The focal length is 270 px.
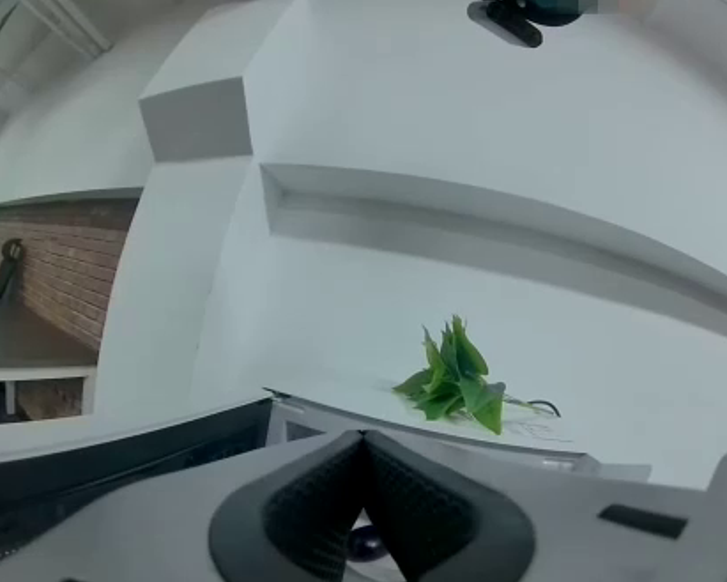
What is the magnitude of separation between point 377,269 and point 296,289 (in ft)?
0.773

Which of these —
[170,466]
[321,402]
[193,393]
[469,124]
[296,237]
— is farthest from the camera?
[296,237]

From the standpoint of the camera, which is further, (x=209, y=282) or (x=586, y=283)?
(x=586, y=283)

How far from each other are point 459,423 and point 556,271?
65.2cm

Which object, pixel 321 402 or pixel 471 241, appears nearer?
pixel 321 402

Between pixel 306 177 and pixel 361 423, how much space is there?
2.168 ft

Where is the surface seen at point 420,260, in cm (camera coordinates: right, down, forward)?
(15.5, -8.3, 72.2)

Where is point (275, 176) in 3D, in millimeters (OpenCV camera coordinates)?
(-252, -332, 716)

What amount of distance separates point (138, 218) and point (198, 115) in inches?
13.71

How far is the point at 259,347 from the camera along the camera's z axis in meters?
0.719

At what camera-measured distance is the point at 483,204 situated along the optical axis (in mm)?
648

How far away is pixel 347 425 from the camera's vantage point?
24.0 cm

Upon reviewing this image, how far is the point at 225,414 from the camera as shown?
0.181 m

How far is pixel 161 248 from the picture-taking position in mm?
612

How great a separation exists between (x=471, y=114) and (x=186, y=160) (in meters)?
0.816

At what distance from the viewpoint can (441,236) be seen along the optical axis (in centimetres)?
73.0

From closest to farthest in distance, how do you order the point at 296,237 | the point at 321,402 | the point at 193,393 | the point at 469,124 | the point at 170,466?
the point at 170,466, the point at 321,402, the point at 193,393, the point at 469,124, the point at 296,237

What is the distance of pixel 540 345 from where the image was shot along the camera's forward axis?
642 mm

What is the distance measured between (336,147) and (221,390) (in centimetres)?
69.9

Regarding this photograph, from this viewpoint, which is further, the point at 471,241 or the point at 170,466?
the point at 471,241

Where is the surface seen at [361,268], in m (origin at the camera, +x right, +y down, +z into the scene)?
(-0.005, -0.064, 0.735)

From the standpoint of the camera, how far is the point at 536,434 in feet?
0.813

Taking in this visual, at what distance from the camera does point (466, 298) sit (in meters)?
0.689
